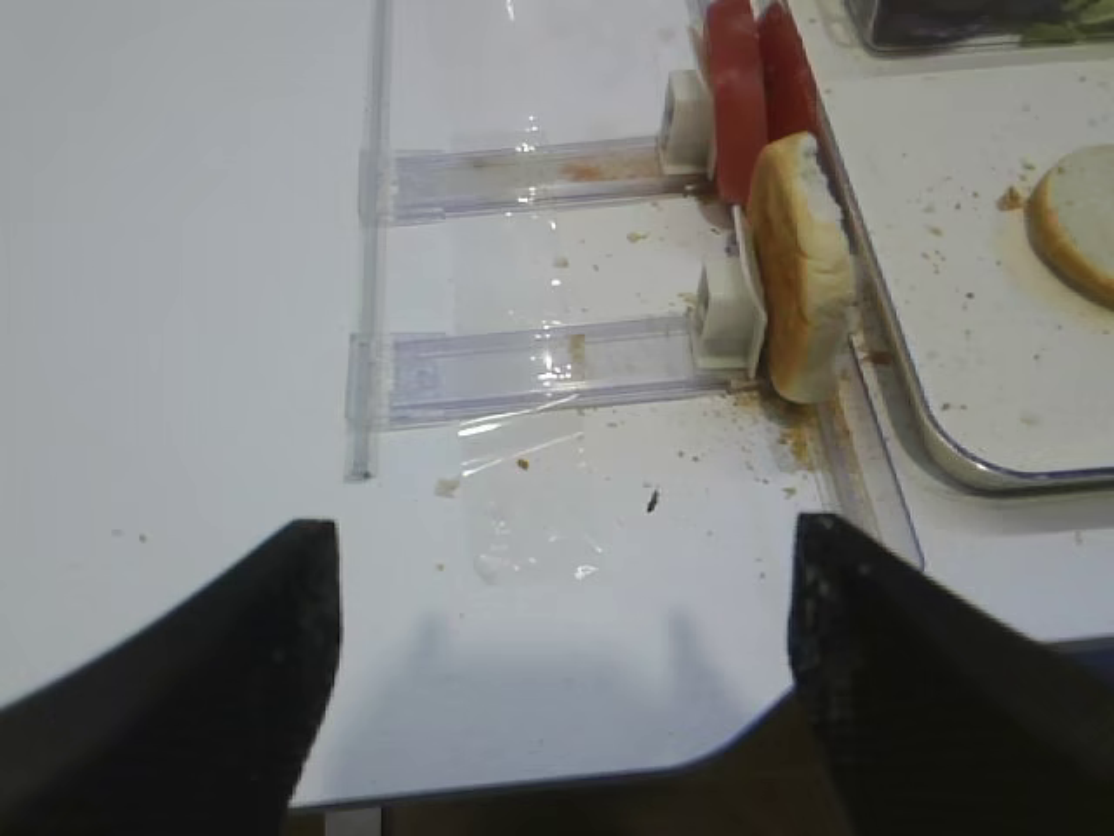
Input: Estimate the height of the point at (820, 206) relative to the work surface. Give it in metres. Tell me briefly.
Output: Its height is 0.083 metres.
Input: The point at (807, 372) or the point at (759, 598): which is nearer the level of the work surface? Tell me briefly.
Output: It's the point at (759, 598).
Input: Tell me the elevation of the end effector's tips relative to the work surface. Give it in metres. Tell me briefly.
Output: The drop is 0.157 metres.
